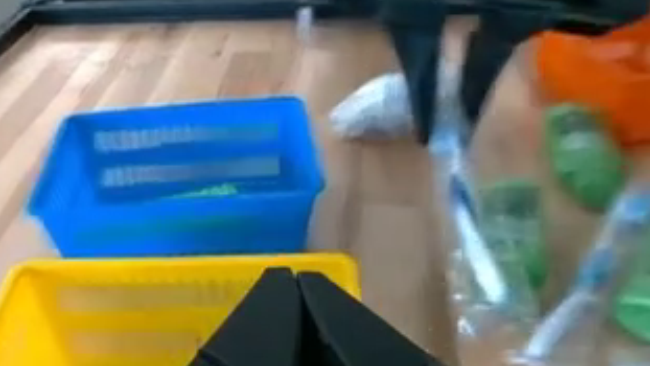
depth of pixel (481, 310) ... 356 millimetres
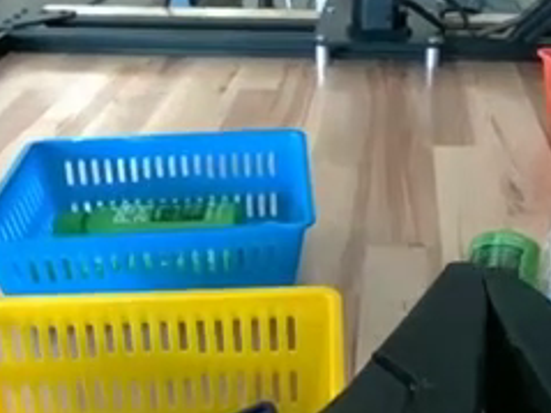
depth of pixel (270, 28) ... 831 millimetres
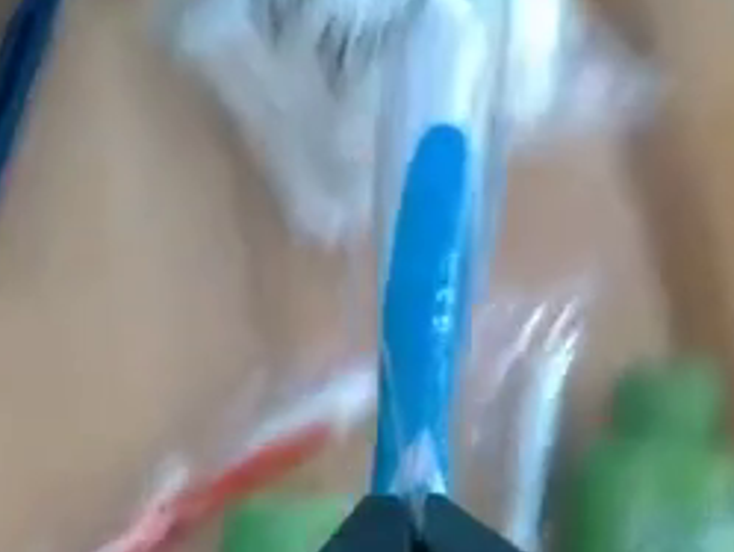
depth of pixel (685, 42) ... 255 millimetres
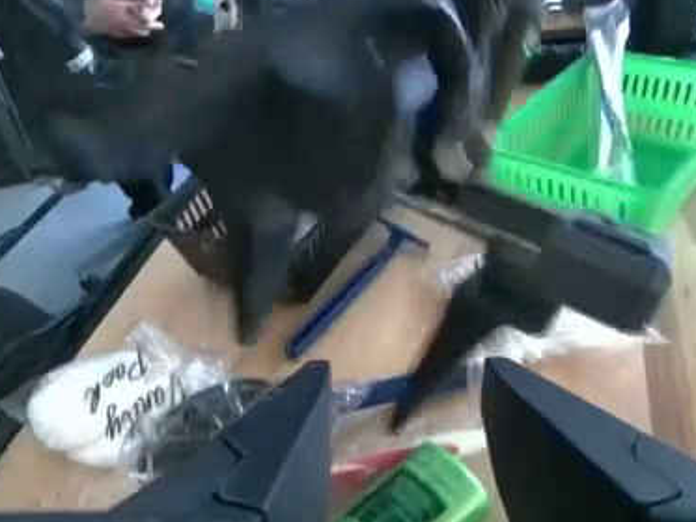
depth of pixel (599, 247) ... 157 millimetres
